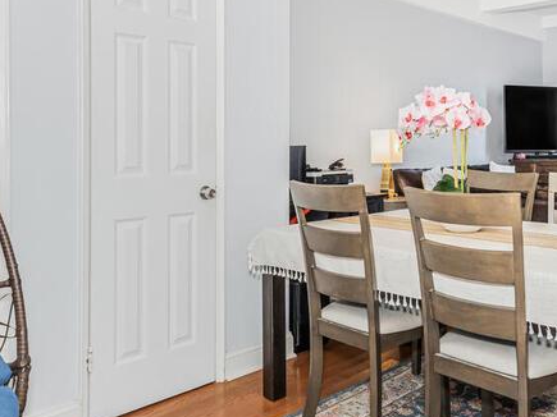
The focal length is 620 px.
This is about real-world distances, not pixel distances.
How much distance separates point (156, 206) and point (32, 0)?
95 cm

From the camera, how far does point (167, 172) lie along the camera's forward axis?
2770 millimetres

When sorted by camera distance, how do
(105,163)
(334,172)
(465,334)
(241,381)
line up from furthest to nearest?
(334,172) > (241,381) > (105,163) > (465,334)

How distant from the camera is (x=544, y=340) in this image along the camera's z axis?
1.84 meters

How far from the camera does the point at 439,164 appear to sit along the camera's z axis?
622 centimetres

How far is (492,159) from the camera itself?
7095 mm

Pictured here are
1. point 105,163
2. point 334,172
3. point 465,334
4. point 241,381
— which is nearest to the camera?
point 465,334

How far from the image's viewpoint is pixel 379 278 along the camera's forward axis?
7.35 ft

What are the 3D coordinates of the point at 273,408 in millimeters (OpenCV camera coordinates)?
(-8, 836, 2747)

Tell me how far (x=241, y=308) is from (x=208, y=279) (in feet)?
0.86

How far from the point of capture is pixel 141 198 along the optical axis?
106 inches

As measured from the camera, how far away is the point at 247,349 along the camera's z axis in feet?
10.4

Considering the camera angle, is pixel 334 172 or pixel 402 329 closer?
pixel 402 329

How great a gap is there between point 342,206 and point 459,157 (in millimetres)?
572

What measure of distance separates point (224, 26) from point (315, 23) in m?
2.18

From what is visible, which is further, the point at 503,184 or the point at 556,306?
the point at 503,184

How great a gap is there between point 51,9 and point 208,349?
1621 mm

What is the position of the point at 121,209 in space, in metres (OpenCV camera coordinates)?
(-0.63, -0.01, 2.64)

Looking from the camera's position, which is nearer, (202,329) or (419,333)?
(419,333)

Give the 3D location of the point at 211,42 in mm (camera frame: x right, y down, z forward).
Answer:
(-300, -772, 2856)

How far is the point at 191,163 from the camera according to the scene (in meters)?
2.85

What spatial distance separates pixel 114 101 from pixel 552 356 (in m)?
1.88

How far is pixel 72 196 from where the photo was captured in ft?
8.20
